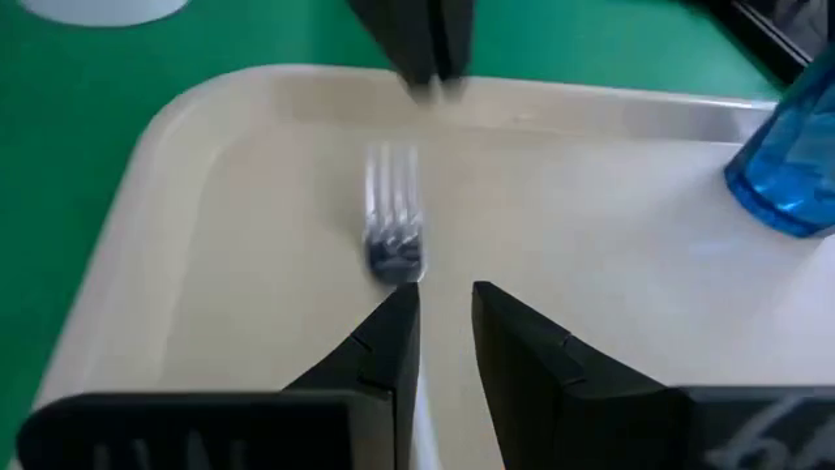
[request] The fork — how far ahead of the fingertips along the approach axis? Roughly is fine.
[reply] The fork lies ahead of the gripper tips, along the gripper axis, by 0.08m.
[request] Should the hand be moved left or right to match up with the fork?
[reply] Measured against the claw, the fork lies left.
